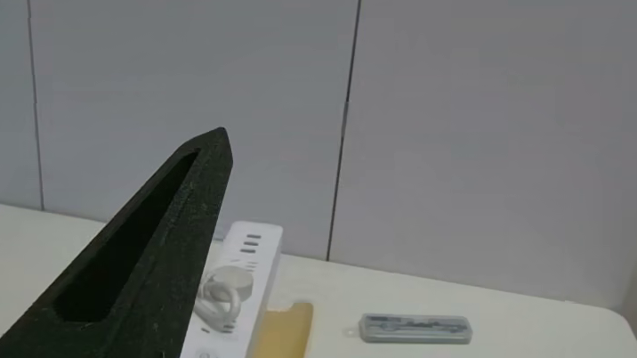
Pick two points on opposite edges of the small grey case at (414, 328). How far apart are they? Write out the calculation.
Physical size ≈ 12.9 cm
Opposite edges: (359, 327), (470, 330)
Apparent size = √((470 - 359)² + (330 - 327)²) = 111 px
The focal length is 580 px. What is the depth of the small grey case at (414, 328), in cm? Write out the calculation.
Distance from the camera = focal length · physical size / apparent size = 580 · 12.9 / 111 = 67.4 cm
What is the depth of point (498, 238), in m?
0.75
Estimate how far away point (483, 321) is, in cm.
71.1
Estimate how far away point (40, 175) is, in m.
0.78
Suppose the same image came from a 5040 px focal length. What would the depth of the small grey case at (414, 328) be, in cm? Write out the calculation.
Distance from the camera = focal length · physical size / apparent size = 5040 · 12.9 / 111 = 585.7 cm
